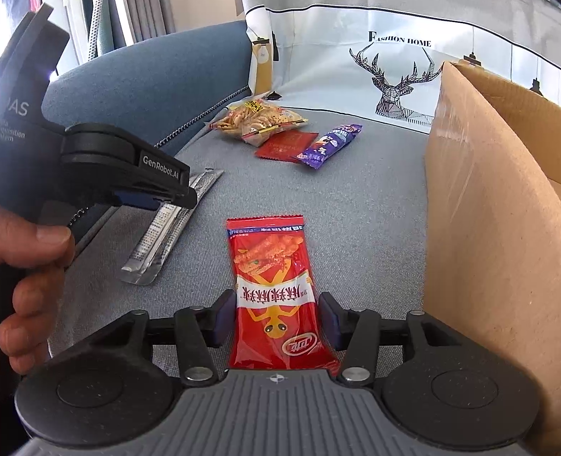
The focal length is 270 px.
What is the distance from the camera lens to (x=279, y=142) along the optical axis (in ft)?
1.022

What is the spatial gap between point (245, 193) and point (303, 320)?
0.165 metres

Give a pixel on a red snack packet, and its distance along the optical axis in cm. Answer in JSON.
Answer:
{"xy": [273, 291], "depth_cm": 13.9}

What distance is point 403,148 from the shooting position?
31.1 cm

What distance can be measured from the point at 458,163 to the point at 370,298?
113 millimetres

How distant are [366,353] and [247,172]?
0.819 feet

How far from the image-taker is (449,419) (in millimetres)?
35

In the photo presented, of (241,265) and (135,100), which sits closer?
(241,265)

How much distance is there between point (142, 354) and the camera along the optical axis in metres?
0.062

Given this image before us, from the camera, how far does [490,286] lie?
78mm

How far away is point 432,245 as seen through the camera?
7.27 inches

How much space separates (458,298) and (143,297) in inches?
8.12

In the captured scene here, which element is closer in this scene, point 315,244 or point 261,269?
point 261,269

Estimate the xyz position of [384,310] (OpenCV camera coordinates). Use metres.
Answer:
(0.071, 0.055, 0.166)

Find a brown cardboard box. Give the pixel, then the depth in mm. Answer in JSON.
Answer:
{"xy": [494, 216], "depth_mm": 85}

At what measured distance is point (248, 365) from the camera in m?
0.111

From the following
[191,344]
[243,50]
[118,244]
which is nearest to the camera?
[191,344]

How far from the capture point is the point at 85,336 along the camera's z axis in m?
0.153

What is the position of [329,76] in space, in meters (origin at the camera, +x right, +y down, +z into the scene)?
(0.094, -0.291, 0.448)
